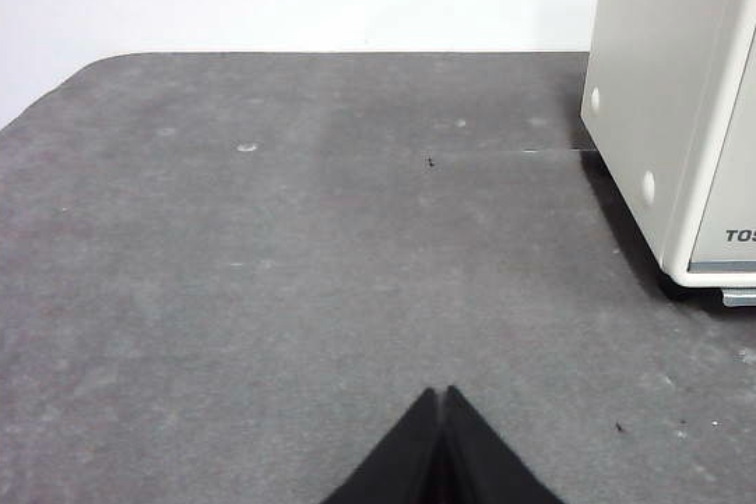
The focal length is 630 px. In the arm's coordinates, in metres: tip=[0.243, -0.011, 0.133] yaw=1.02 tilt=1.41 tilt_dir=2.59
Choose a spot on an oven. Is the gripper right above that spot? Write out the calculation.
Oven: at (682, 85)
Going straight down, the gripper lands: below the picture
Error right in the picture: about 0.106 m
Error up in the picture: about 0.189 m
Picture right, in the arm's axes = (cos(yaw), sin(yaw)) = (cos(1.02), sin(1.02)) = (0.523, 0.852)
Picture up, in the arm's axes = (-sin(yaw), cos(yaw)) = (-0.852, 0.523)
Move = error right * picture right + error up * picture up = 0.106 * (0.523, 0.852) + 0.189 * (-0.852, 0.523) = (-0.106, 0.189) m
New position = tip + move = (0.243, -0.011) + (-0.106, 0.189) = (0.137, 0.178) m
Distance to move = sqrt((-0.106)^2 + 0.189^2) = 0.217 m
Lined up (within 0.02 m)? 0.217 >= 0.02, so no
